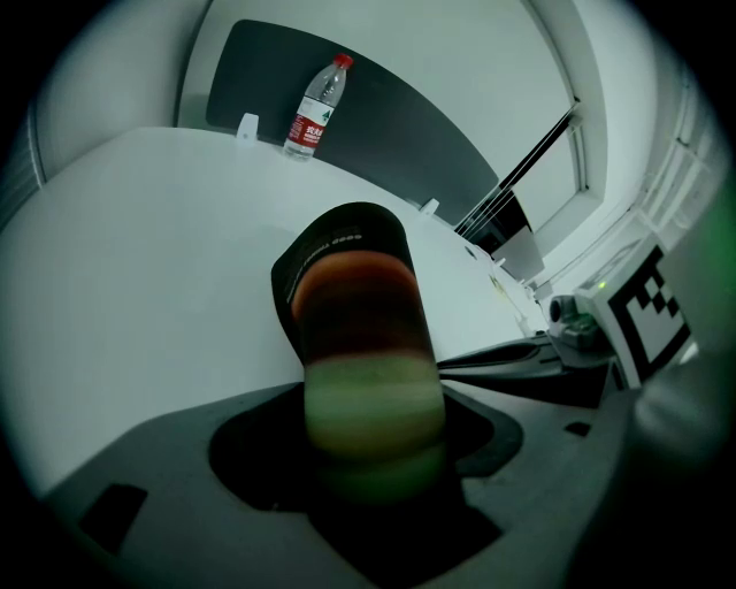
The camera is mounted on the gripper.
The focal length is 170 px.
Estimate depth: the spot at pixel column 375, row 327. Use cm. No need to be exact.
about 9 centimeters
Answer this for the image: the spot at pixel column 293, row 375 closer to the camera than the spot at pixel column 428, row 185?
yes
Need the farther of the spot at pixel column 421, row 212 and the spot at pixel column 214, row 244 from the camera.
the spot at pixel column 421, row 212
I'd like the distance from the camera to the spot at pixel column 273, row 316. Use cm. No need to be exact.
about 12 centimeters
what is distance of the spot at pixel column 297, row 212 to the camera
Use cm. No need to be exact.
about 20 centimeters
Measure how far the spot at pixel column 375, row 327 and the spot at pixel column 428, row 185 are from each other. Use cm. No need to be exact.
about 53 centimeters
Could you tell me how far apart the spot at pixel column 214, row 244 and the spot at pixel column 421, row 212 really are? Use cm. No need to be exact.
about 54 centimeters
